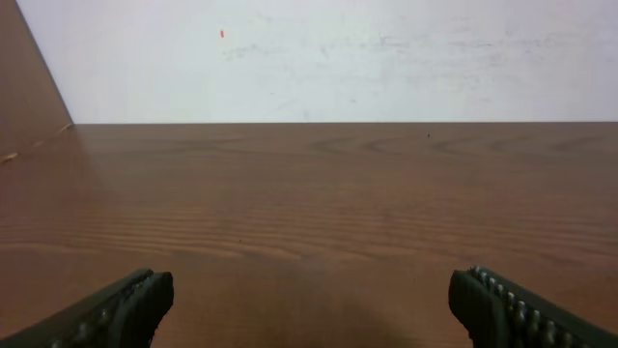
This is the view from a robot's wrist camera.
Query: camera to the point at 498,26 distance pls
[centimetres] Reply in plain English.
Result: The distance from the camera to the point at 498,26 is 51.0 centimeters.
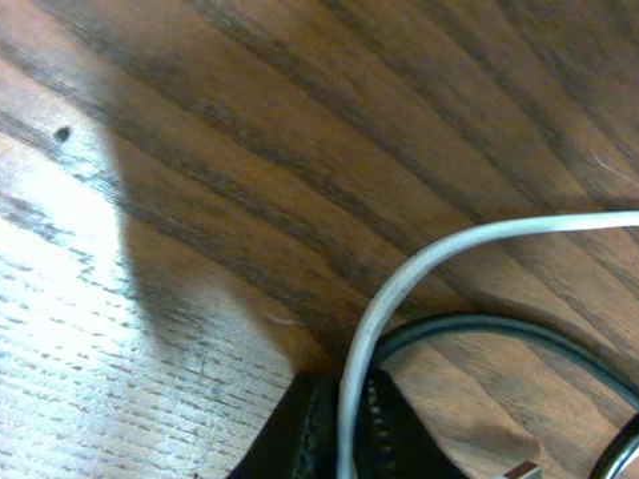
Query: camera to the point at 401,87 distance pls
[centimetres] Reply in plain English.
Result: The distance from the camera to the point at 401,87 is 7.0 centimeters.
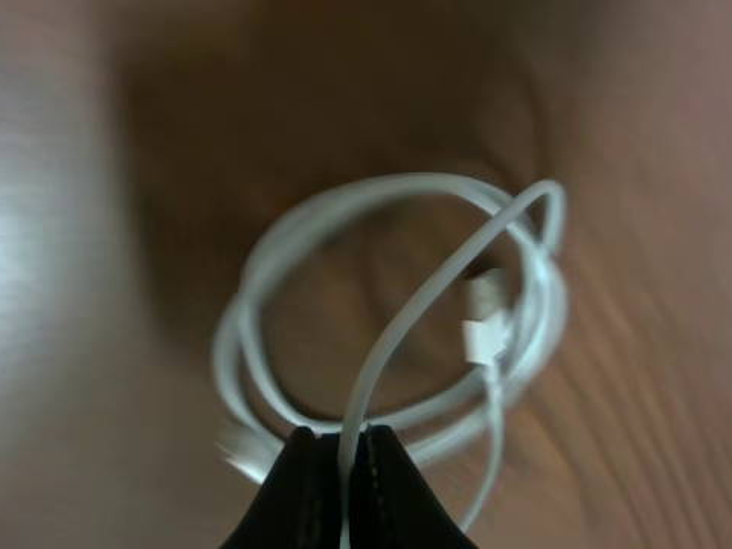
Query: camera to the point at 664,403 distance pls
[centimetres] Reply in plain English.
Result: The distance from the camera to the point at 664,403 is 23.0 centimeters.
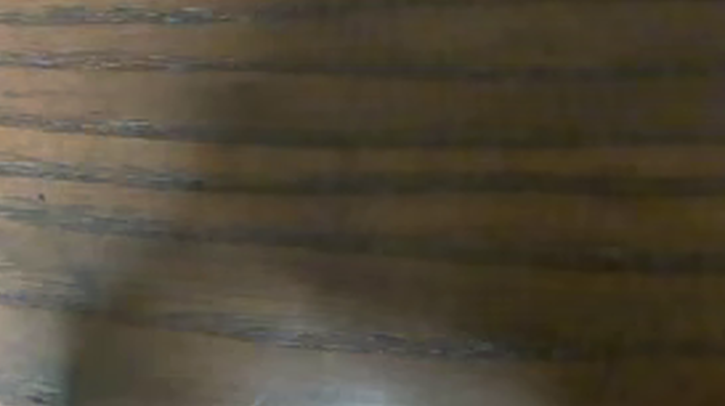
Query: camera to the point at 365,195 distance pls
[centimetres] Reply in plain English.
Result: The distance from the camera to the point at 365,195 is 10.6 centimeters.
